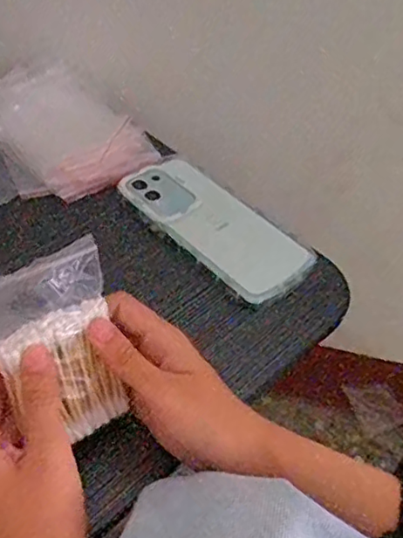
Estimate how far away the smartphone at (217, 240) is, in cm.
47.1
